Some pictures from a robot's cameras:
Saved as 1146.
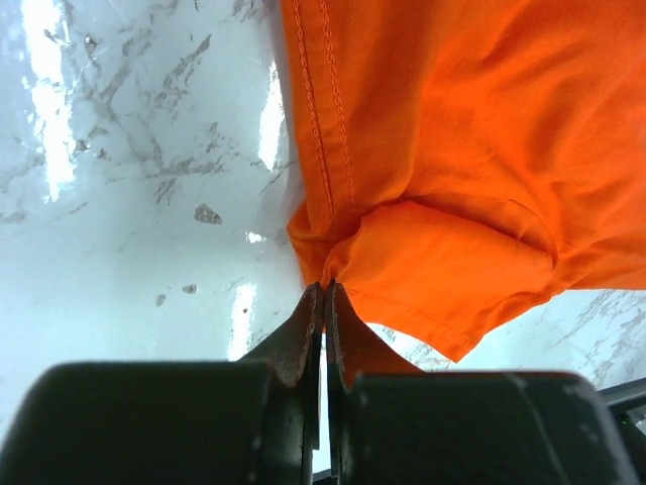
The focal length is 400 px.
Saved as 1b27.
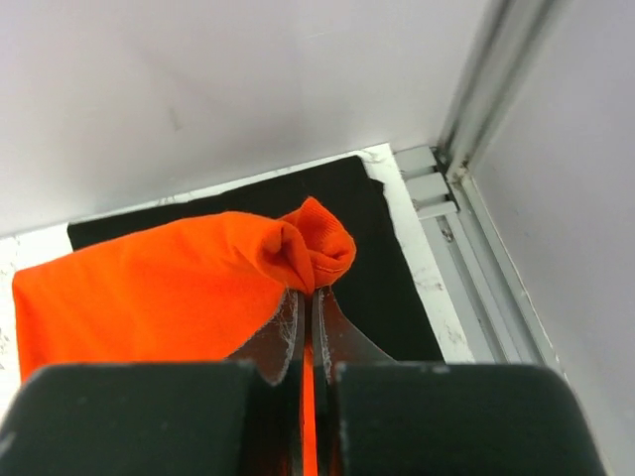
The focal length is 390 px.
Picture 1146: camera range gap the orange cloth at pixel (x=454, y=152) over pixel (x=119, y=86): 46 mm
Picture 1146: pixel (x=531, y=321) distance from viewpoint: 281 mm
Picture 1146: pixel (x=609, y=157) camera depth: 163 mm
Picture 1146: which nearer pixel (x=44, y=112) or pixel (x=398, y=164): Pixel (x=44, y=112)
